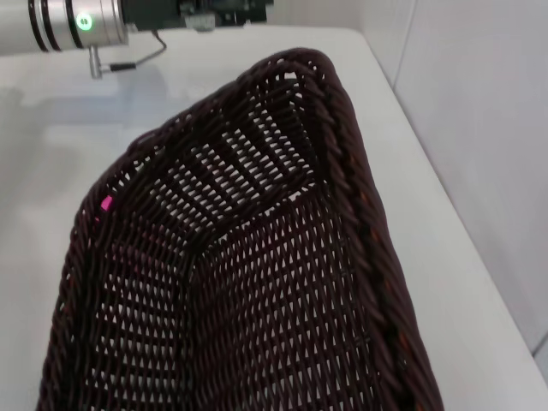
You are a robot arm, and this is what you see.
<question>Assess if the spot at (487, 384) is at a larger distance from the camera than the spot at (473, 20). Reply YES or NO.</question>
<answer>NO.</answer>
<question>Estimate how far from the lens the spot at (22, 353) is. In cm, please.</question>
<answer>Around 41.2 cm.</answer>
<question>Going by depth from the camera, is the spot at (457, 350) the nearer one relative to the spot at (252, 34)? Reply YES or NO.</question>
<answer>YES.</answer>
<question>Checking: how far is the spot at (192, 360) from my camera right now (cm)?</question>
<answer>Around 40.6 cm.</answer>
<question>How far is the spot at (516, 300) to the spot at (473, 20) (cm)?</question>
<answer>Around 26.6 cm.</answer>
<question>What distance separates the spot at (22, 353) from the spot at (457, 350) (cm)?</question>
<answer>Around 34.9 cm.</answer>
